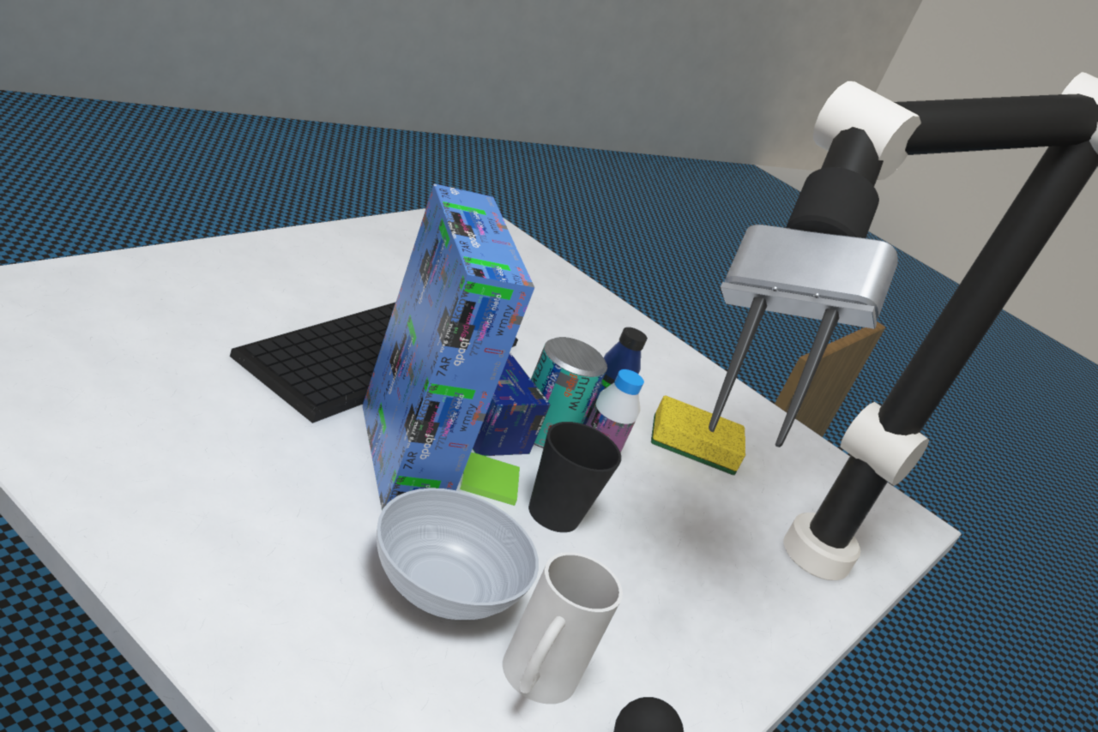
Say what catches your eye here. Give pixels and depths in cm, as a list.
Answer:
- sponge (695,437): 132.3 cm
- box (444,344): 96.2 cm

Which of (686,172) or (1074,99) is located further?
(686,172)

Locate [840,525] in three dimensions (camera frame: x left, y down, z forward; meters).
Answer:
(-0.314, 0.172, 1.201)

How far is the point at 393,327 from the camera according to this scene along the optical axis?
3.688 feet

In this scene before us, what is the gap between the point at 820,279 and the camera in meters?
0.866

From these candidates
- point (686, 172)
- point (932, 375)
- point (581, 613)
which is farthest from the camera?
point (686, 172)

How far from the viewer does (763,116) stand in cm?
567.4

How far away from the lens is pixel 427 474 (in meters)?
1.040

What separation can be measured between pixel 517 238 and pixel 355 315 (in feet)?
1.489

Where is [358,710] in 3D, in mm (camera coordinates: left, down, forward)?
(146, 264, 854)

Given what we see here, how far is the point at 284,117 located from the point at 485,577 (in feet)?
11.392

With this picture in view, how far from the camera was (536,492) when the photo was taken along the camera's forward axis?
112.1 cm

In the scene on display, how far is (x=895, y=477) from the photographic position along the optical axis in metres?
1.148

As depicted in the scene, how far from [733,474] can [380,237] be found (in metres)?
0.593

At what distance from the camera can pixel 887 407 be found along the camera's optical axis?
115.1cm

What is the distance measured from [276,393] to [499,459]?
0.245 m

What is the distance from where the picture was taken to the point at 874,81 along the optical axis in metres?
6.004

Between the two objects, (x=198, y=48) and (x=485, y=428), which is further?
(x=198, y=48)
